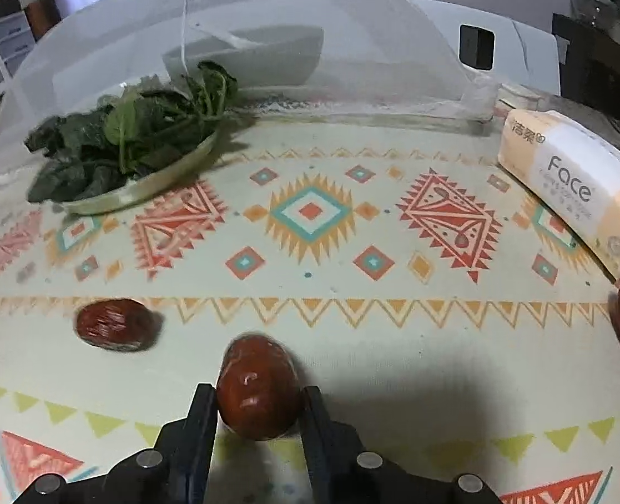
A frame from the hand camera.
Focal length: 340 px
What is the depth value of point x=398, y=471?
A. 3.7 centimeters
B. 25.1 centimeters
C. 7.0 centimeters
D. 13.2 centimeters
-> C
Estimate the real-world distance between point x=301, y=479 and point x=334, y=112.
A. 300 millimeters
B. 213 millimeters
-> A
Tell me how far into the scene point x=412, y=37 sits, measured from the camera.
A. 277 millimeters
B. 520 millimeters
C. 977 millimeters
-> A
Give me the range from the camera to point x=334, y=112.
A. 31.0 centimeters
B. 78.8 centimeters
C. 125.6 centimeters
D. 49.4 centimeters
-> A
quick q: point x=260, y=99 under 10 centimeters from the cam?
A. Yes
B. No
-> B
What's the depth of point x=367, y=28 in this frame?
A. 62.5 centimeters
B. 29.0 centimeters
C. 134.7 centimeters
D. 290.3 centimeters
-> B
